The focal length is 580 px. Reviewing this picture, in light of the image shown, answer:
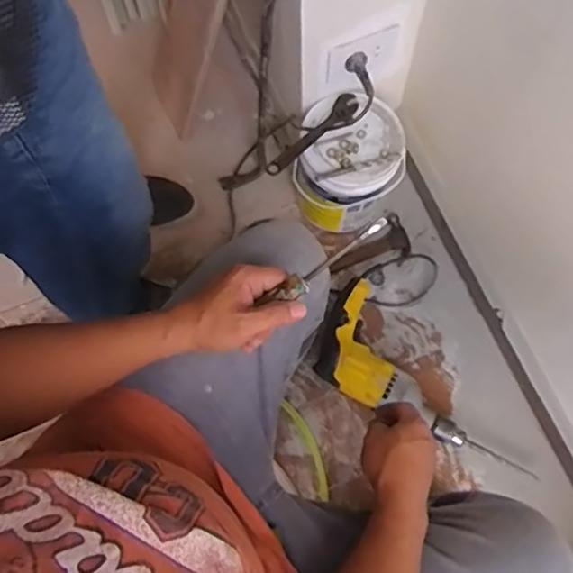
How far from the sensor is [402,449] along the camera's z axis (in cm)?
56.9

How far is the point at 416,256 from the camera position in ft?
3.556

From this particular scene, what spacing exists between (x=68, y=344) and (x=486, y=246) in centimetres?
72.9

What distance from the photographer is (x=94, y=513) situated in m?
0.372

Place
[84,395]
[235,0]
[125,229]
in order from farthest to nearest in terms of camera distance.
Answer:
[235,0], [125,229], [84,395]

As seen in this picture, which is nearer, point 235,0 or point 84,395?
point 84,395

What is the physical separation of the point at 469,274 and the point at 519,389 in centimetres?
21.5

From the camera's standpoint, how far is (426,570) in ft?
1.759

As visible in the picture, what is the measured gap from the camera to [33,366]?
18.52 inches

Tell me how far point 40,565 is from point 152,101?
1.041 metres

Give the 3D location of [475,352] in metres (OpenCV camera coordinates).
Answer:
(0.335, 0.117, 1.037)

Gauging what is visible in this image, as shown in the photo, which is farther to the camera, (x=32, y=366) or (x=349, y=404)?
(x=349, y=404)

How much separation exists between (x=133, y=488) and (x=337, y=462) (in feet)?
2.135

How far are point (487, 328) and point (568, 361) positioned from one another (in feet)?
0.565

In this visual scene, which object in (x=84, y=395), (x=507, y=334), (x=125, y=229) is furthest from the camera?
(x=507, y=334)

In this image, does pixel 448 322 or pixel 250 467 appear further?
pixel 448 322

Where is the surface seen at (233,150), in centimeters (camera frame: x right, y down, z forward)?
(-10.3, -26.8, 114.6)

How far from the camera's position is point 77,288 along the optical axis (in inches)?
29.57

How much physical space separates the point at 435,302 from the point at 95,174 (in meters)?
0.700

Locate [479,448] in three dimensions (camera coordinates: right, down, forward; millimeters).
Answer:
(331, 277, 1000)

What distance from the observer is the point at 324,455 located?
1.030 metres

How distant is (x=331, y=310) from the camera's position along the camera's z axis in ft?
3.447

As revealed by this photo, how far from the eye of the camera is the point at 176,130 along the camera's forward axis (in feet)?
3.828
